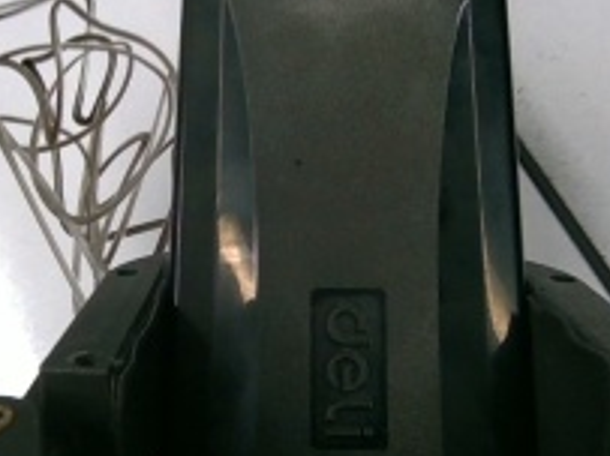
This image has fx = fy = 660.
**Estimate the camera's range to the scribble at pixel x=85, y=121.
a. 25 cm
b. 44 cm
c. 15 cm**
c

**Estimate the camera's range to the eraser at pixel x=341, y=196.
a. 4 cm
b. 2 cm
c. 16 cm
d. 8 cm**
d

**Estimate the camera's range to the spot at pixel x=271, y=445.
a. 5 cm
b. 11 cm
c. 17 cm
d. 7 cm**
d

**Estimate the camera's range to the spot at pixel x=235, y=169.
a. 3 cm
b. 13 cm
c. 5 cm
d. 8 cm**
d

**Estimate the camera's range to the spot at pixel x=548, y=241.
a. 14 cm
b. 7 cm**
a

**Estimate the camera's range to the spot at pixel x=298, y=52.
a. 8 cm
b. 21 cm
c. 33 cm
d. 13 cm**
a

